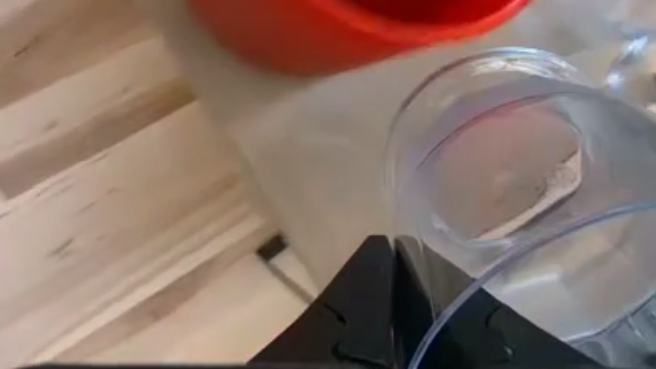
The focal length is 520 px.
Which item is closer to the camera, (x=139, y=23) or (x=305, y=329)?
(x=305, y=329)

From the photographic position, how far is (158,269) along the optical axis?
323 millimetres

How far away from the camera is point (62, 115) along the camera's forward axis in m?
0.299

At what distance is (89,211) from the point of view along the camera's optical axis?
1.008ft

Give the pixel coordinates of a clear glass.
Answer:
[542,200]

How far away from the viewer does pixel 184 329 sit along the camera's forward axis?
1.085 feet

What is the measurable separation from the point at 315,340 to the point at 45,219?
28.3 cm

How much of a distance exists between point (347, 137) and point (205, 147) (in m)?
0.150

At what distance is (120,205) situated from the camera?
313 millimetres

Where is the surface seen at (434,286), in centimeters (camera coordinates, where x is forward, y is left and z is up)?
(7.8, -1.6, -1.5)

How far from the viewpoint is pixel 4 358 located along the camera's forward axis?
0.972ft

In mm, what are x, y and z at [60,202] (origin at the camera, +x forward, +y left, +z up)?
(302, 151, -10)

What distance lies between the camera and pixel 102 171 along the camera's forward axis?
1.012 feet

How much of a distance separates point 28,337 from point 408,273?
0.289m

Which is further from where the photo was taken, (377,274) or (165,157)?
(165,157)

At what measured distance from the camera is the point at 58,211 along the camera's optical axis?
301mm

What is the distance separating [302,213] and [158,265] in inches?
6.17

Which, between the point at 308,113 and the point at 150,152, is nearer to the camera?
the point at 308,113
